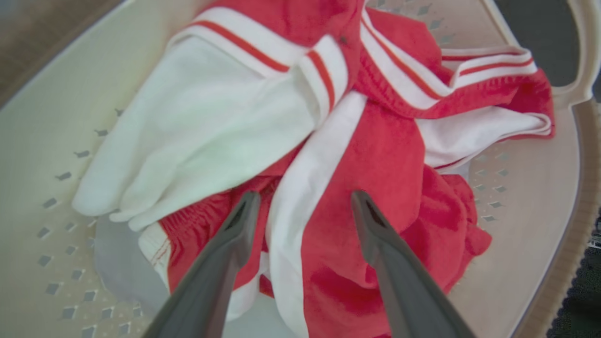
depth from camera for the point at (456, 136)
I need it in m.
0.134 m.
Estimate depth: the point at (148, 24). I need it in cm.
8.8 cm.
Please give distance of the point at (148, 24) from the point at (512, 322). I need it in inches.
8.7 in.
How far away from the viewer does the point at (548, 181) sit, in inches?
5.4 in.
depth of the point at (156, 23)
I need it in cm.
9.0 cm.
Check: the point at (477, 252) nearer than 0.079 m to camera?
No.
